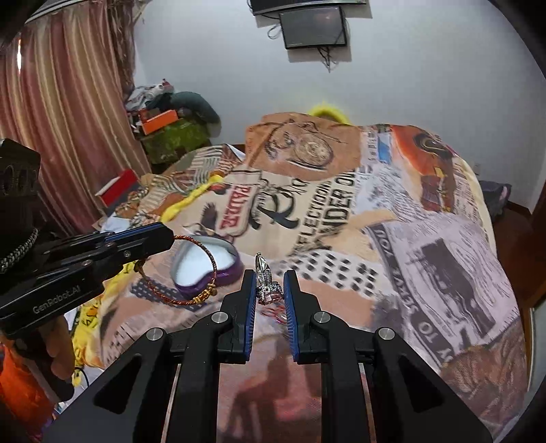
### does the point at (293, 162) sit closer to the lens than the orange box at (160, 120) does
Yes

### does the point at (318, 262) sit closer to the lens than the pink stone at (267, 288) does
No

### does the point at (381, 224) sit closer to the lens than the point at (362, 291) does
No

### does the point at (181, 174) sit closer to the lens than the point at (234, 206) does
No

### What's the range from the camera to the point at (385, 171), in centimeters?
42.0 centimetres

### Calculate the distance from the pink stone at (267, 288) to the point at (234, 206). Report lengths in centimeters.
31.6 centimetres

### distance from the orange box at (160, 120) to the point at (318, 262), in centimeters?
158.4 centimetres

